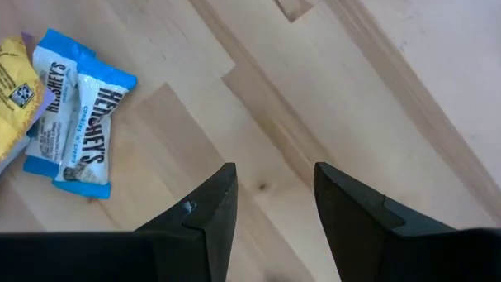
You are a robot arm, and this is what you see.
- hand-cam up/down offset from the gripper's centerline to the yellow packet: 3 centimeters up
- the yellow packet L-R distance from jaws: 14 centimeters left
- the yellow packet approach depth from the jaw tips: 5 centimeters
